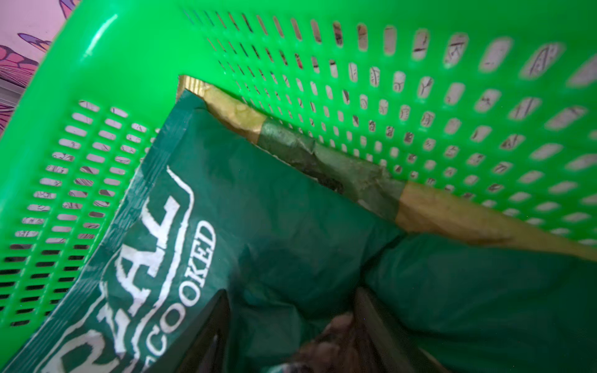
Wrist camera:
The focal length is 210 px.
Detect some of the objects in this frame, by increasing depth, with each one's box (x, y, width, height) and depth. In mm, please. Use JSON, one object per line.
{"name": "green plastic basket", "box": [0, 0, 597, 365], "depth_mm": 55}
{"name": "gold plastic packet", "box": [178, 76, 419, 185], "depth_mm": 80}

